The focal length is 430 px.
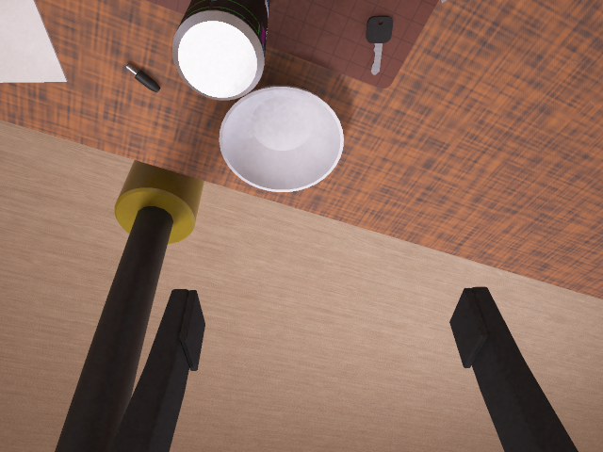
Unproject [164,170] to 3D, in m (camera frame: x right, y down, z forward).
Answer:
(-0.156, -0.063, 0.483)

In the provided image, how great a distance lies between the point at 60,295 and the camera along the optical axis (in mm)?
1851

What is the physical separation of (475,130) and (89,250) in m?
1.59

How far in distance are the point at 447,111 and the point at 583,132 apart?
152 millimetres

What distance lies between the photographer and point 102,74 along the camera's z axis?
38.8 centimetres

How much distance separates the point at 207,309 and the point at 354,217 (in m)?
1.56

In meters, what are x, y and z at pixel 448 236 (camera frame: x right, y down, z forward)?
(0.190, 0.014, 0.551)

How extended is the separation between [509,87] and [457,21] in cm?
8.9

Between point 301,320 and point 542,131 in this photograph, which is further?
point 301,320

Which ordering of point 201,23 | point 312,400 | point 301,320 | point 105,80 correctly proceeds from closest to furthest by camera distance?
point 201,23, point 105,80, point 301,320, point 312,400

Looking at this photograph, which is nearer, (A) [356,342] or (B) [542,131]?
(B) [542,131]

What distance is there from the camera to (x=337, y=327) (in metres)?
2.09

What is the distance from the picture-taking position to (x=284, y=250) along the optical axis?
5.514 feet

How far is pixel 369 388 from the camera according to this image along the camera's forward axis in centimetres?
257.6

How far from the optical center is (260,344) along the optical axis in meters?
2.18

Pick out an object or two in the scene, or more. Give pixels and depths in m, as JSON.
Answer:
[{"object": "can", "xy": [221, 46], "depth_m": 0.240}, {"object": "tile", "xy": [26, 45], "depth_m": 0.366}, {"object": "key", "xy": [378, 37], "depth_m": 0.367}, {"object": "plug", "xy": [143, 78], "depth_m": 0.382}, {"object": "bowl", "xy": [281, 138], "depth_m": 0.436}]

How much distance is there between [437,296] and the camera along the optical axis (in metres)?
1.92

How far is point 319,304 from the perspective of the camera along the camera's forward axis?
6.392ft
